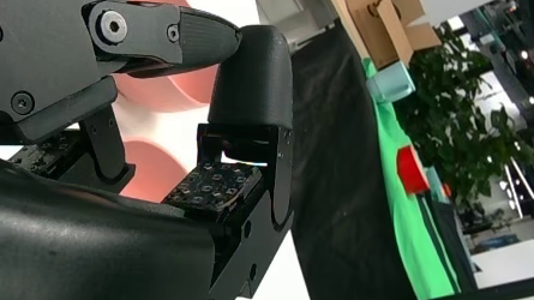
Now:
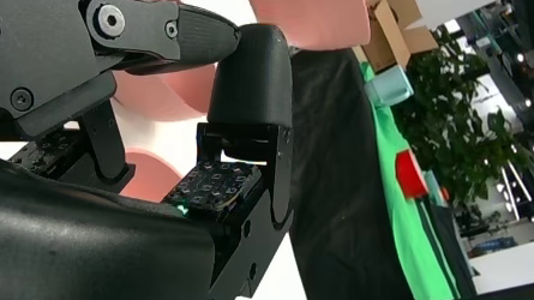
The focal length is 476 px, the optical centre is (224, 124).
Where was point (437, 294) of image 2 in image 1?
[437, 288]
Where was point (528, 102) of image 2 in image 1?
[532, 99]
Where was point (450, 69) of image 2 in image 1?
[453, 66]
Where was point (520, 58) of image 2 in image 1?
[524, 55]
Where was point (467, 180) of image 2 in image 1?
[470, 177]
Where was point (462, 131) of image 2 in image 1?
[465, 128]
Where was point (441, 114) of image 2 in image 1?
[444, 111]
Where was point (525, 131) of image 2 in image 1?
[528, 128]
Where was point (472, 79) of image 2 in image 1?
[475, 76]
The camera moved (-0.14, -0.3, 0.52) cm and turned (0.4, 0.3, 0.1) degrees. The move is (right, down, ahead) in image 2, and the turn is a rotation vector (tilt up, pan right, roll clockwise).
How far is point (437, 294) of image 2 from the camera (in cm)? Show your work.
In image 1: (437, 288)
Lens distortion: small
Without the rotation = (437, 288) rotated by (-0.4, -0.3, -0.1) degrees = (435, 291)
Shift in y = 291 - 294 = -3 px, too small to triangulate
Estimated depth ≈ 83.4 cm
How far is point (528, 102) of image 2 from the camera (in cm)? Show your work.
In image 1: (532, 99)
Lens distortion: small
Without the rotation = (532, 99) rotated by (-0.4, -0.3, -0.1) degrees = (528, 102)
Shift in x = 528 - 528 = 0 px, too small to triangulate
Estimated depth ≈ 399.8 cm
